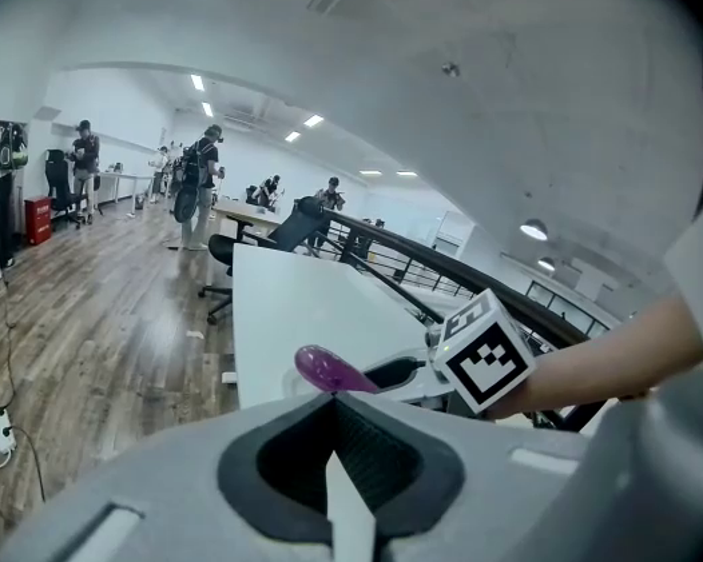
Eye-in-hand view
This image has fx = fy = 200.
Question: I'd like to know which is nearer the camera: point 284,276 or point 370,361.
A) point 284,276
B) point 370,361
Answer: B)

Question: I'd like to know which is nearer the camera: point 161,187 or point 279,222.
A) point 161,187
B) point 279,222
Answer: B)

Question: I'd like to know which is nearer the camera: point 267,282 or point 413,136.
A) point 413,136
B) point 267,282
Answer: B)

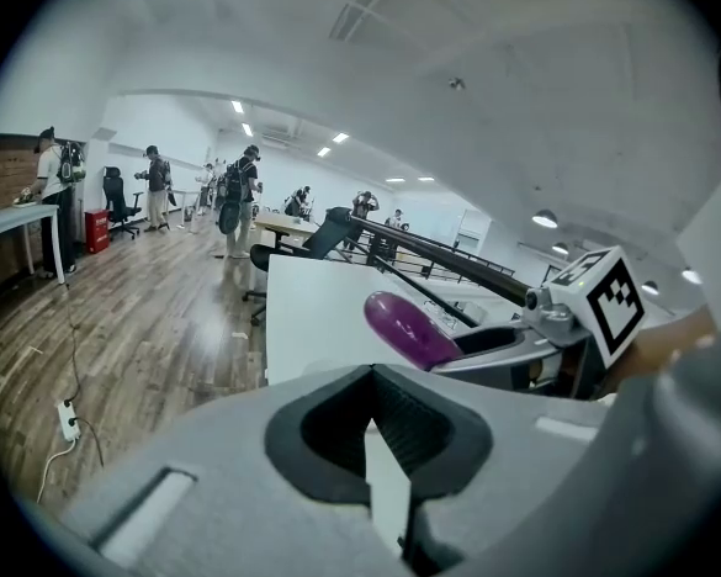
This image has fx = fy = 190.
Question: I'd like to know which is nearer the camera: point 292,319 or point 302,297.
A) point 292,319
B) point 302,297
Answer: A)

Question: I'd like to know which is nearer the camera: point 391,142 or point 470,201.
A) point 391,142
B) point 470,201
Answer: A)

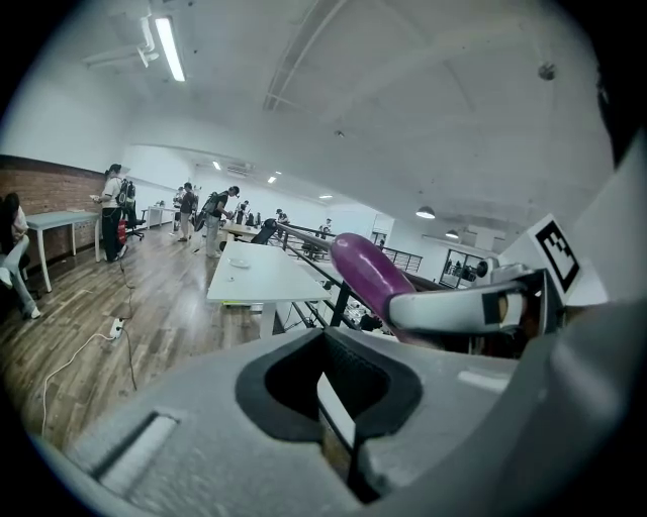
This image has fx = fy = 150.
Question: I'd like to know which is nearer the camera: point 359,215 or point 428,321.
A) point 359,215
B) point 428,321
Answer: B)

Question: I'd like to know which is nearer the camera: point 288,203 or point 244,144.
A) point 288,203
B) point 244,144
Answer: B)

